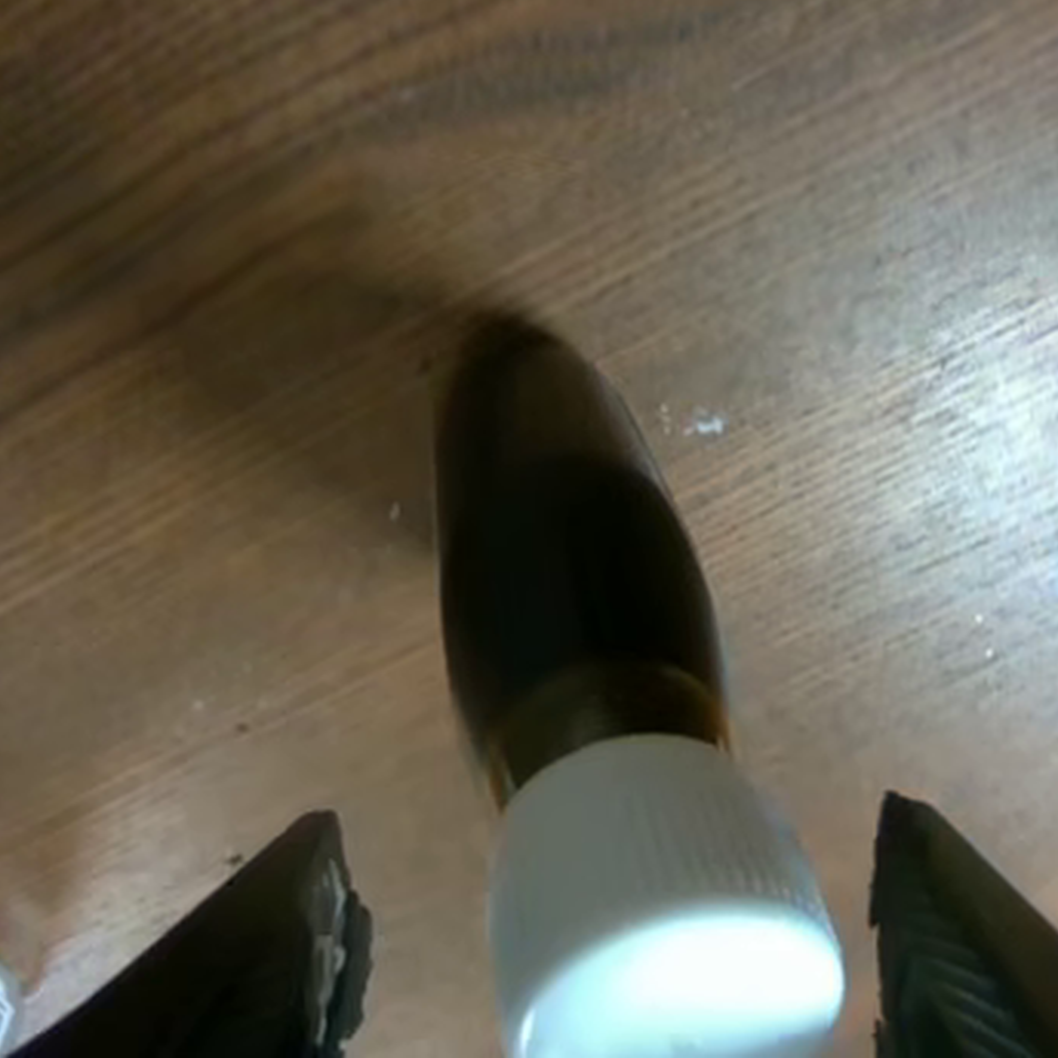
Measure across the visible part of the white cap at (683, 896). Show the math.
True size ≈ 2.7 cm
Opposite edges: (493, 896), (819, 896)
Size in pixels = 819 − 493 = 326 px
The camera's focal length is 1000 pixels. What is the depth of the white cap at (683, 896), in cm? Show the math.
Distance = focal length × true size / size in pixels = 1000 × 2.7 / 326 = 8.3 cm
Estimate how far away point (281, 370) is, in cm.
16.7
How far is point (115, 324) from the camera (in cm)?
16.0
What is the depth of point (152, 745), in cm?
19.6
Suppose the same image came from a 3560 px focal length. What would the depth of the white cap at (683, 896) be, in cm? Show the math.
Distance = focal length × true size / size in pixels = 3560 × 2.7 / 326 = 29.5 cm
